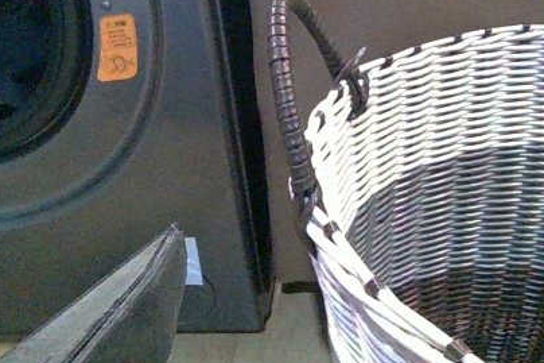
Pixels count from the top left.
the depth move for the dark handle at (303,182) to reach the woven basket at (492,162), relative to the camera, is farther
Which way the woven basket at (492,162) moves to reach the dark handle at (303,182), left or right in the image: left.
